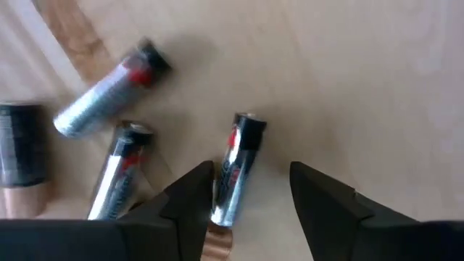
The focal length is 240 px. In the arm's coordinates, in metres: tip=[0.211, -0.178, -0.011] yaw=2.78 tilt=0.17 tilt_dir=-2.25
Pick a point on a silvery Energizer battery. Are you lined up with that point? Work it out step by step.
Silvery Energizer battery: at (249, 127)
Spot straight below the gripper: (255, 173)
Gap right in the picture ≈ -0.004 m
Gap up in the picture ≈ 0.023 m
Picture right, in the arm's axes = (cos(yaw), sin(yaw)) = (cos(2.78), sin(2.78)) = (-0.935, 0.354)
Picture up, in the arm's axes = (-sin(yaw), cos(yaw)) = (-0.354, -0.935)
Move = gap right * picture right + gap up * picture up = -0.004 * (-0.935, 0.354) + 0.023 * (-0.354, -0.935) = (-0.004, -0.023) m
Goal = tip + move = (0.211, -0.178) + (-0.004, -0.023) = (0.207, -0.201) m
Length of the move = sqrt((-0.004)^2 + (-0.023)^2) = 0.023 m
Lined up (within 0.02 m)? 0.023 >= 0.02, so no
